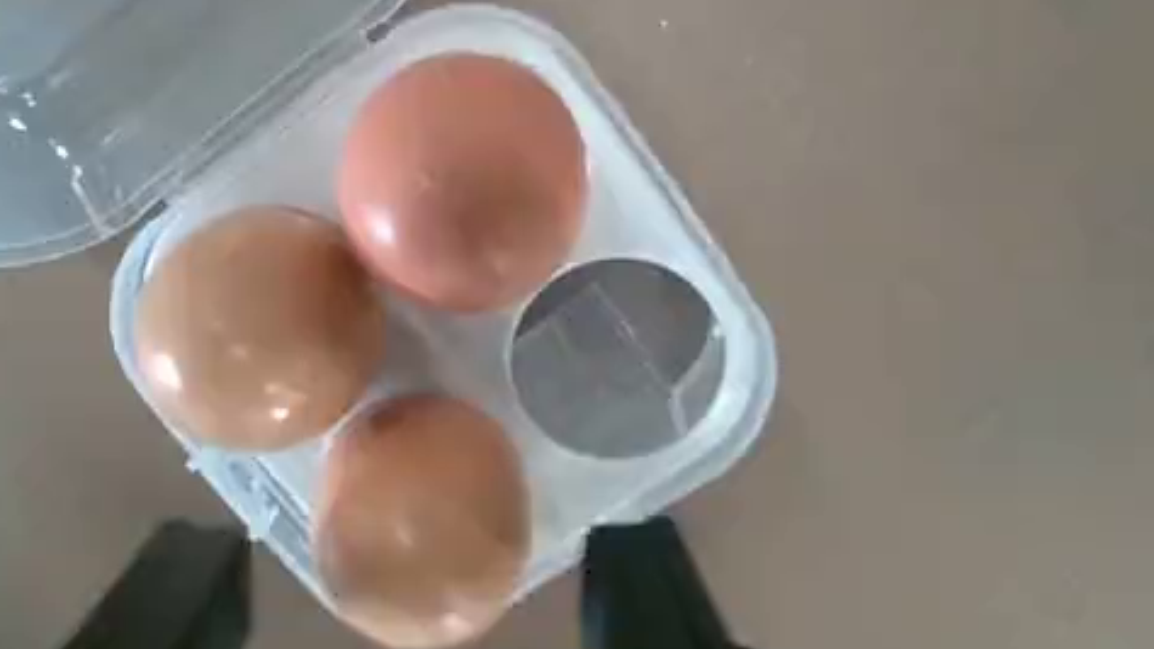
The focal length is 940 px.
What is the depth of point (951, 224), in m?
0.201
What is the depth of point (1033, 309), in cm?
20.6
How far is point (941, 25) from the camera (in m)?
0.192
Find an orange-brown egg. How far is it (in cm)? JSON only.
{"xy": [421, 535], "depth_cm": 15.5}
